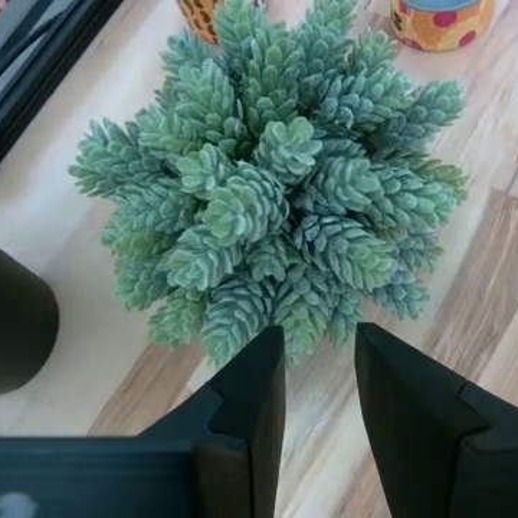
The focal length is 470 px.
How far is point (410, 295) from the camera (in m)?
0.186
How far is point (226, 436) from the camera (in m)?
0.058
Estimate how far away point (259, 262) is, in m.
0.157
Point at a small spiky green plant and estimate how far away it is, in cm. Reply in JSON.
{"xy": [278, 187], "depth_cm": 14.7}
